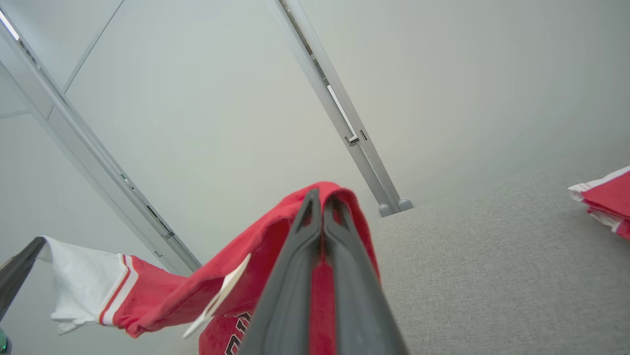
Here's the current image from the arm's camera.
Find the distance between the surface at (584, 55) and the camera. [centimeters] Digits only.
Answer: 50.9
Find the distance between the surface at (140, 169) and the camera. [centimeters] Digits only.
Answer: 107.8
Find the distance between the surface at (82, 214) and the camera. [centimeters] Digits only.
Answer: 108.4
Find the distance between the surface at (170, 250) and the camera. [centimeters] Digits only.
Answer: 122.2
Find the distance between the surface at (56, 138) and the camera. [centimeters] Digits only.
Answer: 112.4
